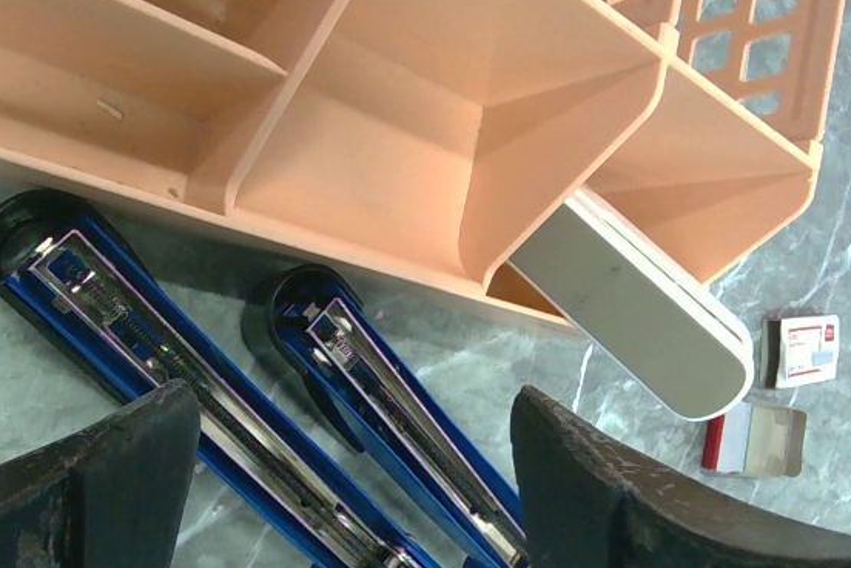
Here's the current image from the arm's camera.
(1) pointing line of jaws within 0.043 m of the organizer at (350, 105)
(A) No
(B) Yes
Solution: B
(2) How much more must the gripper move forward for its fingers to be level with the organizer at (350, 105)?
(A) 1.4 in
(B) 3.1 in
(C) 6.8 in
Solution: B
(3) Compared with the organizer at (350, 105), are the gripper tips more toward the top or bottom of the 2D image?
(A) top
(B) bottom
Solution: B
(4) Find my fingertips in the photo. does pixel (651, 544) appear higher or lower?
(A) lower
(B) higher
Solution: A
